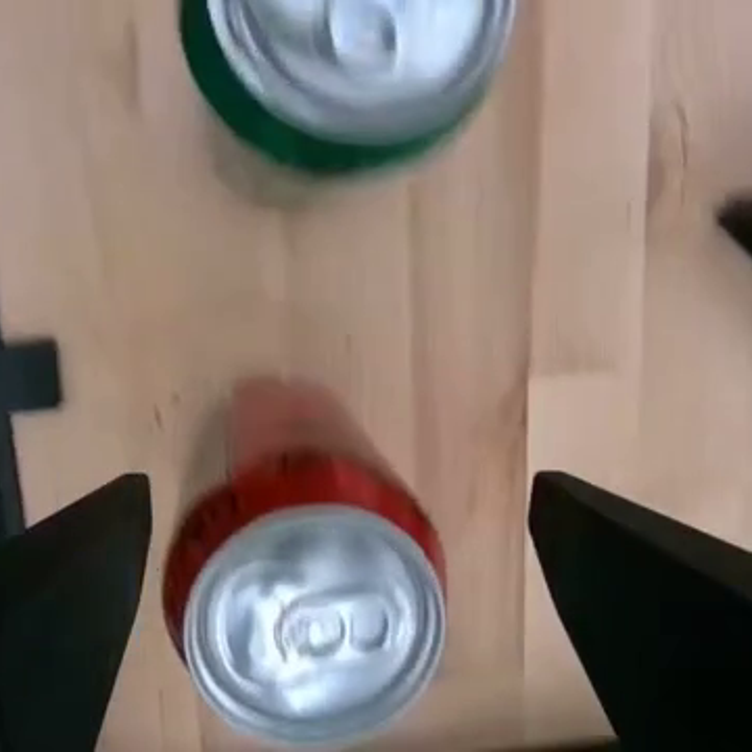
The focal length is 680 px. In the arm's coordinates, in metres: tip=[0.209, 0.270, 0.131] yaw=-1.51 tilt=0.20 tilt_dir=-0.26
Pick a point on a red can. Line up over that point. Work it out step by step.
Red can: pixel (301, 596)
Going straight down, the gripper lands at: (291, 365)
Error right in the picture ≈ -0.007 m
Error up in the picture ≈ -0.027 m
Picture right, in the arm's axes = (cos(yaw), sin(yaw)) = (cos(-1.51), sin(-1.51)) = (0.061, -0.998)
Picture up, in the arm's axes = (-sin(yaw), cos(yaw)) = (0.998, 0.061)
Move = error right × picture right + error up × picture up = -0.007 × (0.061, -0.998) + (-0.027) × (0.998, 0.061) = (-0.027, 0.005) m
New position = tip + move = (0.209, 0.270) + (-0.027, 0.005) = (0.182, 0.275) m
Length of the move = √((-0.027)² + 0.005²) = 0.027 m
Lined up already (within 0.02 m)? 0.027 ≥ 0.02, so no
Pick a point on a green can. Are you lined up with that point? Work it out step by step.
Green can: pixel (343, 82)
Going straight down, the gripper lands at: (291, 365)
Error right in the picture ≈ 0.000 m
Error up in the picture ≈ 0.068 m
Picture right, in the arm's axes = (cos(yaw), sin(yaw)) = (cos(-1.51), sin(-1.51)) = (0.061, -0.998)
Picture up, in the arm's axes = (-sin(yaw), cos(yaw)) = (0.998, 0.061)
Move = error right × picture right + error up × picture up = 0.000 × (0.061, -0.998) + 0.068 × (0.998, 0.061) = (0.068, 0.004) m
New position = tip + move = (0.209, 0.270) + (0.068, 0.004) = (0.277, 0.274) m
Length of the move = √(0.068² + 0.004²) = 0.068 m
Lined up (within 0.02 m)? 0.068 ≥ 0.02, so no
